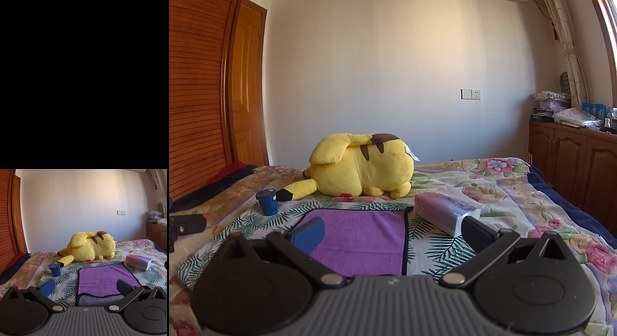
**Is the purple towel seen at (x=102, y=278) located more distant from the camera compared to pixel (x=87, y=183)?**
No

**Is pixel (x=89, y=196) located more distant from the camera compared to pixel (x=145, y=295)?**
Yes

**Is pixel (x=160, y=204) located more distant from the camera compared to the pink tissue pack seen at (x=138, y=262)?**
Yes

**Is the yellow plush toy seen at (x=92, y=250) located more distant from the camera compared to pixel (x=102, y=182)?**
No

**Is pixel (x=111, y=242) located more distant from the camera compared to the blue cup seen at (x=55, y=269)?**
Yes

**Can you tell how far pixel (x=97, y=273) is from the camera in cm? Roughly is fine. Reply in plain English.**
Close to 48 centimeters.

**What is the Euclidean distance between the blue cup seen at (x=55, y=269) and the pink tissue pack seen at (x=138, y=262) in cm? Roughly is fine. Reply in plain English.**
About 45 centimeters, straight-line.

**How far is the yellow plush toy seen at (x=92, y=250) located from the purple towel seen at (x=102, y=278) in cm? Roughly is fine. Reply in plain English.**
Roughly 28 centimeters.

